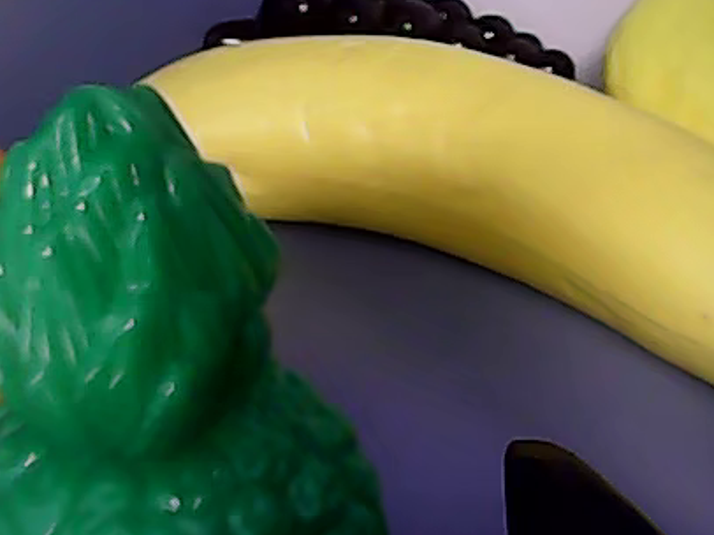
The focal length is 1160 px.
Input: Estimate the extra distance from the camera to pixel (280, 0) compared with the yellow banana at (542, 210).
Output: 7.4 centimetres
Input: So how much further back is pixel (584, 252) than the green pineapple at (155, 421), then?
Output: 9.4 centimetres
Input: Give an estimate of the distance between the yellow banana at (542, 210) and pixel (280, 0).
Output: 10.1 centimetres
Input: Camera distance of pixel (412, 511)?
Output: 15.4 centimetres
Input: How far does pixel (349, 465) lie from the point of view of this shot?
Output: 9.9 centimetres
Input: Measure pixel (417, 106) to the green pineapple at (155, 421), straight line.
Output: 12.2 centimetres
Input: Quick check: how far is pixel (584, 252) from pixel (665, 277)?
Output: 1.5 centimetres
